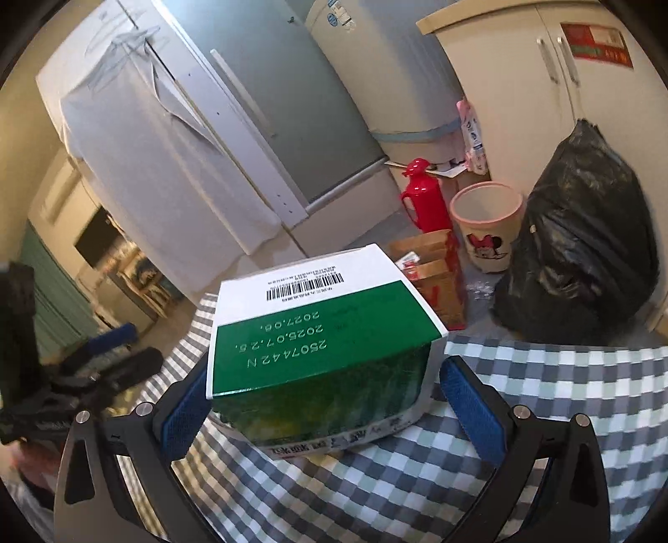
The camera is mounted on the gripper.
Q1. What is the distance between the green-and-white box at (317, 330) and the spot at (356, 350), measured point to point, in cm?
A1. 1.7 cm

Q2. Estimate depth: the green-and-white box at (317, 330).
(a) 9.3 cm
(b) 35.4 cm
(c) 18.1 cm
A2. (a)

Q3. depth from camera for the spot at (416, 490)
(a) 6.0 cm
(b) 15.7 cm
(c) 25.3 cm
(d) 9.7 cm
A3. (d)

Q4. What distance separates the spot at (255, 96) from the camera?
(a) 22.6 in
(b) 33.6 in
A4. (b)

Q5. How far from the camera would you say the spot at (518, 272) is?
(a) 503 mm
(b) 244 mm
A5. (a)

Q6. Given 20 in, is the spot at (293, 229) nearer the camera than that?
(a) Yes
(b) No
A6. (b)

